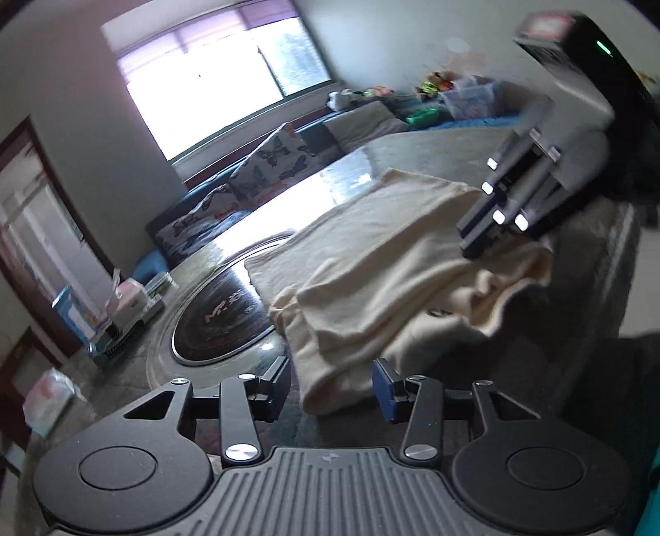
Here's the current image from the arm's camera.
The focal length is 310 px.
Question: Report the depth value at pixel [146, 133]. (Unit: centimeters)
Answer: 167.8 cm.

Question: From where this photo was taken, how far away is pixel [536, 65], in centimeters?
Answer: 125.4 cm.

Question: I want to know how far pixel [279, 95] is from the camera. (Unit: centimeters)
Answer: 272.9 cm.

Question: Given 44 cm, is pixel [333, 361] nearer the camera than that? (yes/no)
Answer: Yes.

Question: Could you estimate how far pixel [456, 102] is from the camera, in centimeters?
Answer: 177.0 cm.

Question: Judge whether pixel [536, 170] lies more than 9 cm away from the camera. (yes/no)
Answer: Yes.

